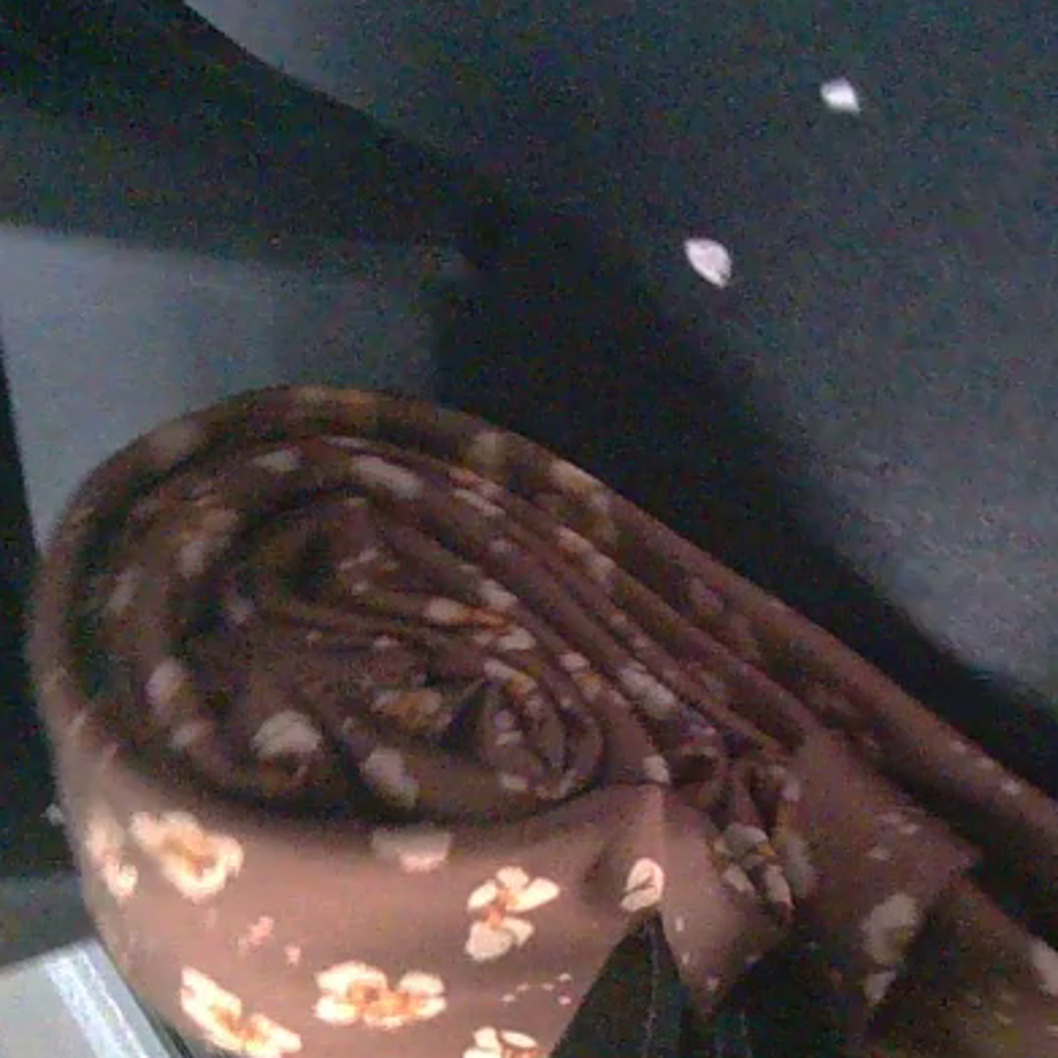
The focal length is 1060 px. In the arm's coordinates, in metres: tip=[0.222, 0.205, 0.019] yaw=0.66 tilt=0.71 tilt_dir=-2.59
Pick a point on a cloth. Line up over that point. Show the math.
Cloth: at (412, 718)
Where the gripper would land: (791, 913)
Error right in the picture ≈ -0.022 m
Error up in the picture ≈ 0.026 m
Picture right, in the arm's axes = (cos(yaw), sin(yaw)) = (cos(0.66), sin(0.66)) = (0.790, 0.613)
Picture up, in the arm's axes = (-sin(yaw), cos(yaw)) = (-0.613, 0.790)
Move = error right × picture right + error up × picture up = -0.022 × (0.790, 0.613) + 0.026 × (-0.613, 0.790) = (-0.033, 0.007) m
Target = tip + move = (0.222, 0.205) + (-0.033, 0.007) = (0.189, 0.212) m
Length of the move = √((-0.033)² + 0.007²) = 0.034 m
Lined up already (within 0.02 m)? 0.034 ≥ 0.02, so no
